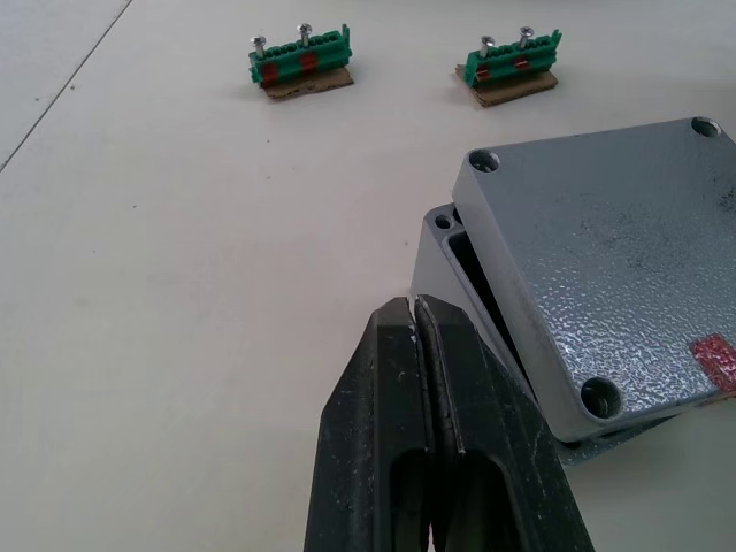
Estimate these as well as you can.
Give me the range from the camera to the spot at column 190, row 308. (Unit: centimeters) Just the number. 15.6
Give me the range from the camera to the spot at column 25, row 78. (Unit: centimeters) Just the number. 21.4
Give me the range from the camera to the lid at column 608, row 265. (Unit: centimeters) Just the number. 10.4
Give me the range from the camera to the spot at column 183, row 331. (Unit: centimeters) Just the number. 15.1
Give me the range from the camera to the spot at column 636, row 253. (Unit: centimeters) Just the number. 10.6
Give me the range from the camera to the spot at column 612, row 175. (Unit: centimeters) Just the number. 11.8
